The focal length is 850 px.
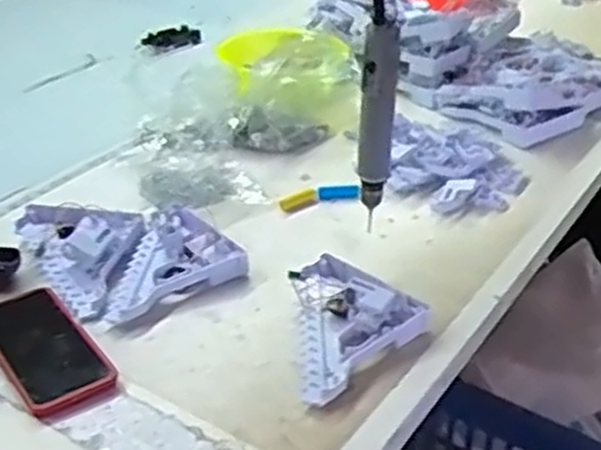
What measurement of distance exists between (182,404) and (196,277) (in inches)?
6.38

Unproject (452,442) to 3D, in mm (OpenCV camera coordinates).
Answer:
(218, 312, 1229)

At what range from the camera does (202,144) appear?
106.8cm

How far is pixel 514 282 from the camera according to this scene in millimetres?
892

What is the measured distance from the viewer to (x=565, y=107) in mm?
1168

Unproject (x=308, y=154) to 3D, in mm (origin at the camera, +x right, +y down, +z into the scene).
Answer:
(11, -93, 1124)

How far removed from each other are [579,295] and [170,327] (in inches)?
37.98

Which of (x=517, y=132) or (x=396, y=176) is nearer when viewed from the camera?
(x=396, y=176)

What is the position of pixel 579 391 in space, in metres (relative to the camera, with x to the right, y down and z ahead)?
(0.418, 0.249, 1.282)

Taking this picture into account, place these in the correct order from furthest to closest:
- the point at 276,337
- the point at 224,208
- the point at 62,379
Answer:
the point at 224,208 > the point at 276,337 > the point at 62,379

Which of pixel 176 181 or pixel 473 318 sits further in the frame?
pixel 176 181

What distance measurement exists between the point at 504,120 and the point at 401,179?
0.22 meters

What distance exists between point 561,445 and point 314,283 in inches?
19.89

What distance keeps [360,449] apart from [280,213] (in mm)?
366

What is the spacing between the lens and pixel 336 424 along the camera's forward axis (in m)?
0.70

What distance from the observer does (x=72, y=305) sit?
79.9 cm

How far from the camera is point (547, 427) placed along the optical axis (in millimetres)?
1145

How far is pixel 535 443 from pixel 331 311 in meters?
0.51

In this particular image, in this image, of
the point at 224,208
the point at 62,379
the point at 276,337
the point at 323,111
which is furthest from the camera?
the point at 323,111

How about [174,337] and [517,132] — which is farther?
[517,132]

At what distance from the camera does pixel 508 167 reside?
1068 millimetres

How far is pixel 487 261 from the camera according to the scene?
0.94 meters

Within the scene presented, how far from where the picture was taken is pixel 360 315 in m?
0.78
